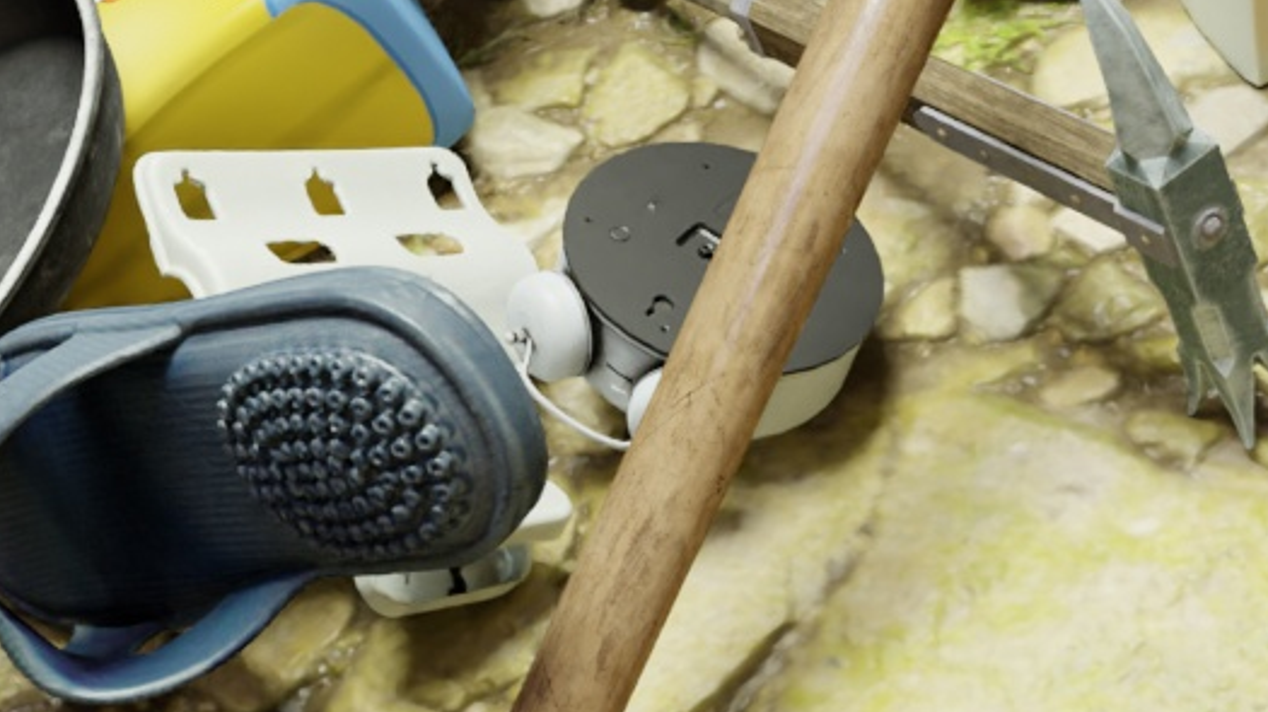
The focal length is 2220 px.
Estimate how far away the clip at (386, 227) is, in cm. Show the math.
Endpoints: (197, 149), (477, 602)
Real span ≈ 15.8 cm
Apparent span = √((477 − 197)² + (602 − 149)²) = 533 px
Distance = focal length × real span ÷ apparent span = 2220 × 15.8 ÷ 533 = 65.8 cm
